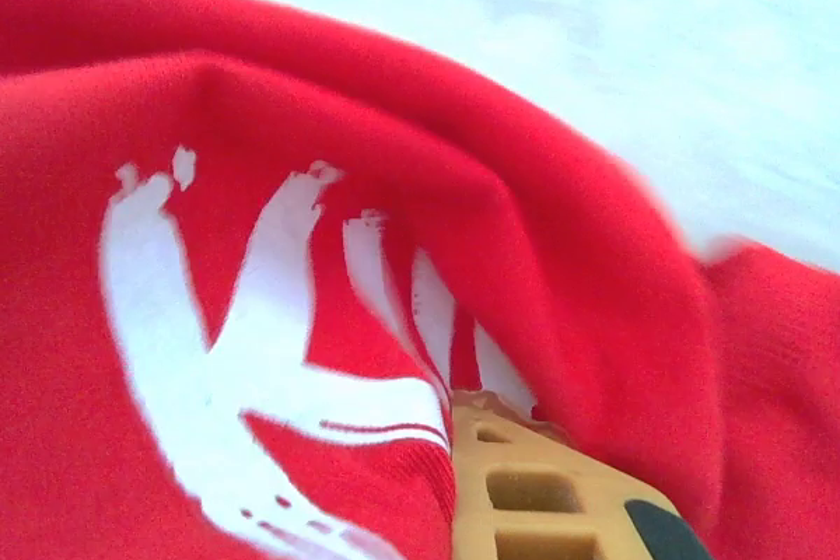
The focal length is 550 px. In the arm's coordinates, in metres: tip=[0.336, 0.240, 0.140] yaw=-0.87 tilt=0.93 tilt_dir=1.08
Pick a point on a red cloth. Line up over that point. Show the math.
Red cloth: pixel (732, 381)
Going straight down, the gripper lands at: (597, 446)
Offset right in the picture ≈ 0.045 m
Offset up in the picture ≈ 0.017 m
Picture right, in the arm's axes = (cos(yaw), sin(yaw)) = (cos(-0.87), sin(-0.87)) = (0.645, -0.764)
Picture up, in the arm's axes = (-sin(yaw), cos(yaw)) = (0.764, 0.645)
Move = offset right × picture right + offset up × picture up = 0.045 × (0.645, -0.764) + 0.017 × (0.764, 0.645) = (0.042, -0.023) m
New position = tip + move = (0.336, 0.240) + (0.042, -0.023) = (0.378, 0.217) m
Distance to move = √(0.042² + (-0.023)²) = 0.048 m
Lined up before the move (within 0.02 m)? 0.048 ≥ 0.02, so no
